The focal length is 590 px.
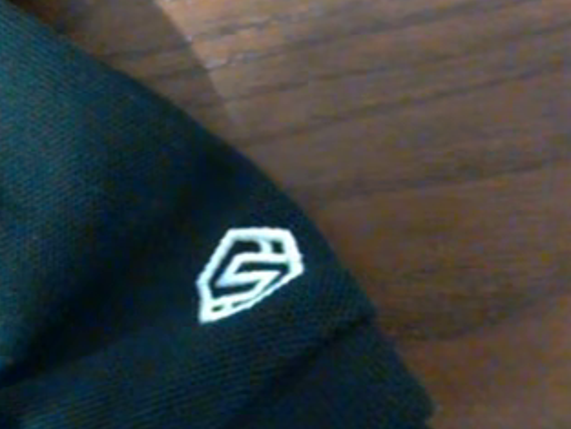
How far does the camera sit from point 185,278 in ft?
0.315

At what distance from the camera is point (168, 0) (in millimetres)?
109

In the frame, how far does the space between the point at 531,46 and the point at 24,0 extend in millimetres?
92

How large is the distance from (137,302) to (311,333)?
0.029 meters

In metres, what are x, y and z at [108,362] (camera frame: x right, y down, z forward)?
(-0.028, 0.023, 0.090)

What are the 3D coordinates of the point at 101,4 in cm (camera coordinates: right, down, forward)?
(-3.5, -4.0, 11.1)

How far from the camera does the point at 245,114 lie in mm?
107

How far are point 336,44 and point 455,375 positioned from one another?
0.190 ft

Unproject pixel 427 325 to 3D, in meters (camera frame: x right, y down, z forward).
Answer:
(0.023, 0.018, 0.101)

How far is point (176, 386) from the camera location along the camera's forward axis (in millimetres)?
87

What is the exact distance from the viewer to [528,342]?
9.9 centimetres

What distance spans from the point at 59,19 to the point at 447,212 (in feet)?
0.265

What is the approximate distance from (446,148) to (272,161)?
0.028m

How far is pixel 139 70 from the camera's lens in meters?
0.110

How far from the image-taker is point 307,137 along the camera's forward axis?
105mm

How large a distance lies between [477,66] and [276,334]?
52 millimetres

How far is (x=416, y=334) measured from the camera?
0.102 metres

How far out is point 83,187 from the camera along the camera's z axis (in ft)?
0.306
